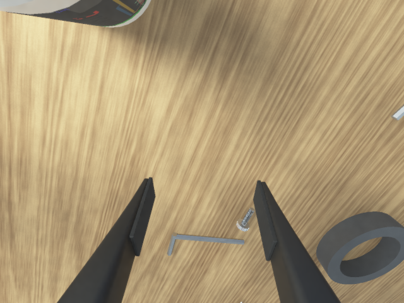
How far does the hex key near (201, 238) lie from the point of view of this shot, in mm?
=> approximately 241 mm
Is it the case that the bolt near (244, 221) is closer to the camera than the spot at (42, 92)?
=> no
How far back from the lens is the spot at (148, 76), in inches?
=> approximately 6.3 in
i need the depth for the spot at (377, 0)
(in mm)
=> approximately 153 mm
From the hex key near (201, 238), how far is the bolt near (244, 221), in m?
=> approximately 0.053 m
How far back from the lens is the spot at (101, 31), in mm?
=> approximately 143 mm
